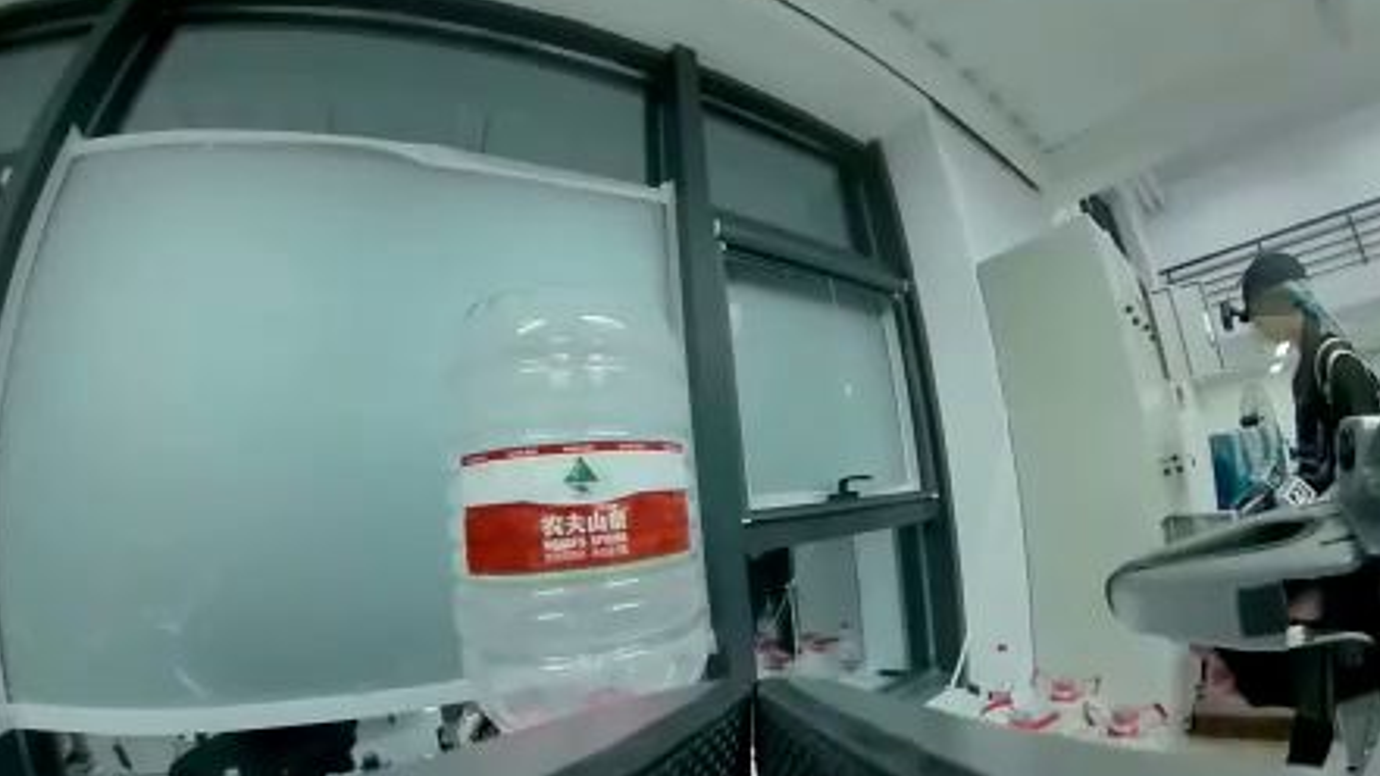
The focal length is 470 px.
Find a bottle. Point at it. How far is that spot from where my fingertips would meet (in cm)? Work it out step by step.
Where the fingertips would meet: pixel (776, 667), depth ≈ 11.0 cm
Bottle: pixel (574, 511), depth ≈ 34.7 cm
Forward = object depth - fingertip depth = 34.7 - 11.0 = 23.7 cm
Right of the fingertips ≈ -13.7 cm
Down from the fingertips ≈ -0.6 cm
Total distance = √(forward² + right² + down²) = √(23.7² + (-13.7)² + (-0.6)²) = 27.4 cm
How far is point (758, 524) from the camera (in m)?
1.148
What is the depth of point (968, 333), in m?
1.494
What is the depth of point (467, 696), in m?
0.784
